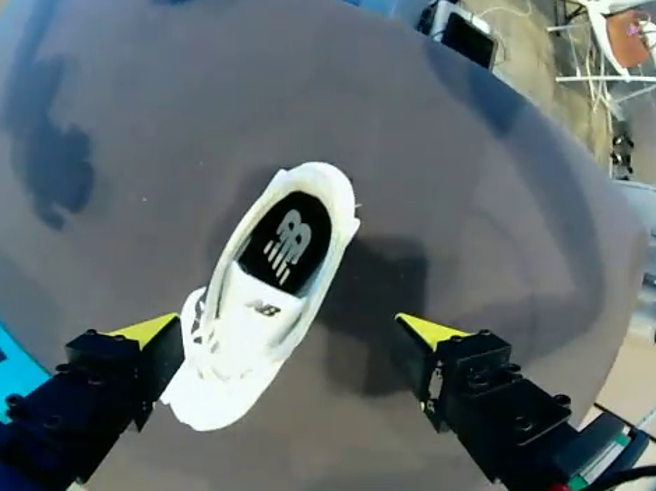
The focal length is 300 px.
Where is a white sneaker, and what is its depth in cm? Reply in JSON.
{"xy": [243, 322], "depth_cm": 19.4}
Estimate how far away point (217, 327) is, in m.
0.20
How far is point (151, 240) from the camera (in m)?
0.29
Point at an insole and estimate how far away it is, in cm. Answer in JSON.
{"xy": [286, 248], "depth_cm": 24.4}
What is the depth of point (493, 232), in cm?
27.9
